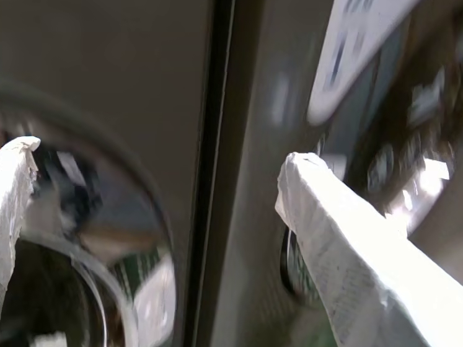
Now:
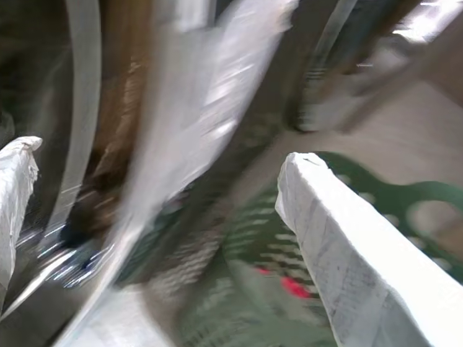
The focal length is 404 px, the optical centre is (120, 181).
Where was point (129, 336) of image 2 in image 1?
out of view
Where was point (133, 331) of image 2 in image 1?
out of view
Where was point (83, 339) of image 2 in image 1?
out of view
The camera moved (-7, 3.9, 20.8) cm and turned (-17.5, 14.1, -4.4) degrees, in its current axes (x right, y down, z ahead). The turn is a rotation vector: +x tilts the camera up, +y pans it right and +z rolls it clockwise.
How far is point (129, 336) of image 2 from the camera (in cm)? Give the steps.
In image 1: out of view, so can't triangulate
Depth ~ 66.3 cm
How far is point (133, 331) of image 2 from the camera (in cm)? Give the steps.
In image 1: out of view, so can't triangulate
Depth ~ 66.8 cm
